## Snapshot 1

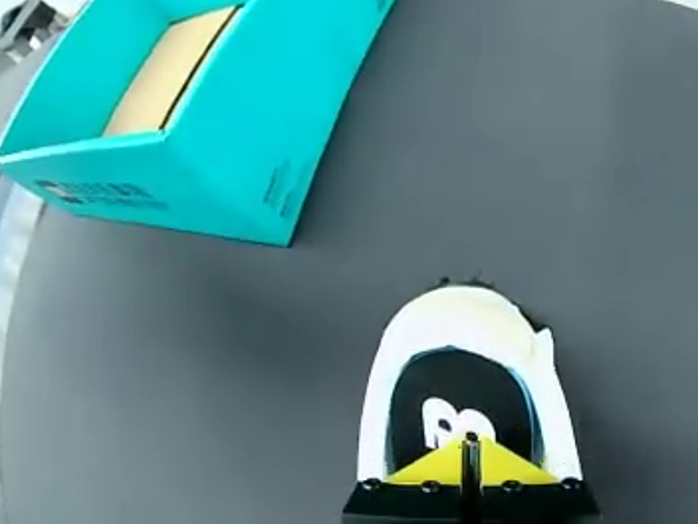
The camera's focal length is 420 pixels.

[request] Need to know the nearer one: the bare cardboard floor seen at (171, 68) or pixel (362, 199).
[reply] pixel (362, 199)
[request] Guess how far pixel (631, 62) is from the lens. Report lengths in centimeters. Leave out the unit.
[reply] 25.6
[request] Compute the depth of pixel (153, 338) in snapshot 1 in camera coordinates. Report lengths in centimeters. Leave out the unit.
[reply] 32.5
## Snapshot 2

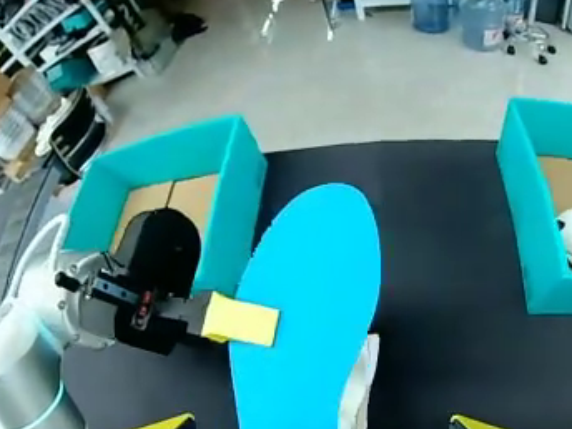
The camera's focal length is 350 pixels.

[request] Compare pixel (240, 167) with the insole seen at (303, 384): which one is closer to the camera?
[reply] insole seen at (303, 384)
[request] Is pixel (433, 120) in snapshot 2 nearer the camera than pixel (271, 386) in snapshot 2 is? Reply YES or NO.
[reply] NO.
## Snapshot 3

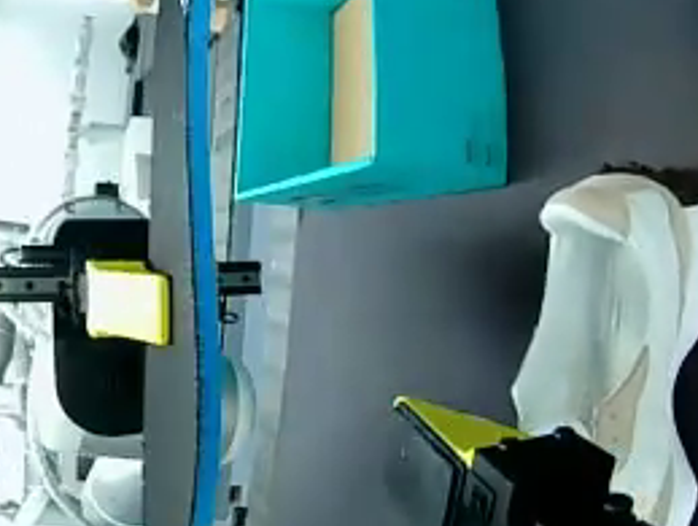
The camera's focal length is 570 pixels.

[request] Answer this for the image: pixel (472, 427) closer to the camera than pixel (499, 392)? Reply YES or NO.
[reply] YES.
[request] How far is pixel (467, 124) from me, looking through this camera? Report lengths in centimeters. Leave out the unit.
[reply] 45.6
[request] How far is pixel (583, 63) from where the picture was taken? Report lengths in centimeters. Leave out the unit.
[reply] 39.5
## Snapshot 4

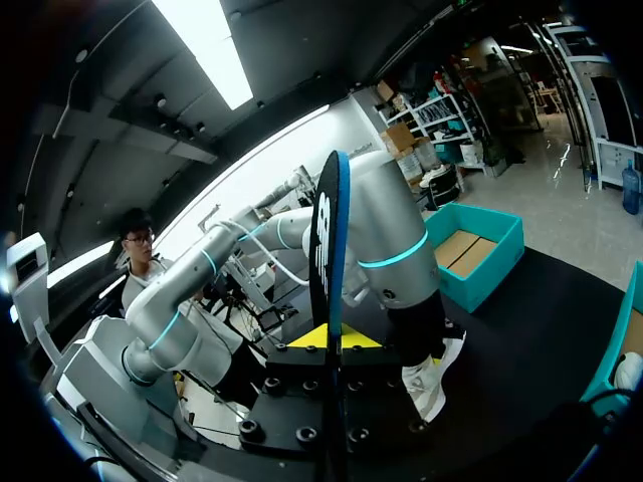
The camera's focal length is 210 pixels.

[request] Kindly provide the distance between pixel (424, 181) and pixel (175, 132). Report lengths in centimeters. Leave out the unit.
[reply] 328.4
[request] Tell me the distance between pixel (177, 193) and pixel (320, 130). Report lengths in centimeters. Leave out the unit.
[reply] 377.0
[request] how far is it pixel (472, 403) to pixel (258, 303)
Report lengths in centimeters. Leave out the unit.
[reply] 214.7
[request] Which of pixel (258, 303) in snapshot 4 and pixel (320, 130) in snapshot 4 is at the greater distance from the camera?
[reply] pixel (320, 130) in snapshot 4
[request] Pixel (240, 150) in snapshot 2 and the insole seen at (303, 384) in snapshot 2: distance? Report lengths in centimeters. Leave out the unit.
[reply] 44.4
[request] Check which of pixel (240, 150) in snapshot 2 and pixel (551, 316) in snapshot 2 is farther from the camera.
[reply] pixel (240, 150) in snapshot 2
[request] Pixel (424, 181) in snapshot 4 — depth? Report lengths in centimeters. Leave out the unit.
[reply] 153.1
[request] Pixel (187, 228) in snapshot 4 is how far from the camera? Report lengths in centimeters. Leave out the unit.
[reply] 424.4
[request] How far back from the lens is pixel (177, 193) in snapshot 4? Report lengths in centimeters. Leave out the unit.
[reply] 394.2
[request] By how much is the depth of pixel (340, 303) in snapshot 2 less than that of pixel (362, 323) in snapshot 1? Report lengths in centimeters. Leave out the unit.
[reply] 7.9
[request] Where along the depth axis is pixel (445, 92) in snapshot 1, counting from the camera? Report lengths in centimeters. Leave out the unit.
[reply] 29.9
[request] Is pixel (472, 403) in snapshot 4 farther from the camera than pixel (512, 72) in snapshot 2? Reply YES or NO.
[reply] NO.
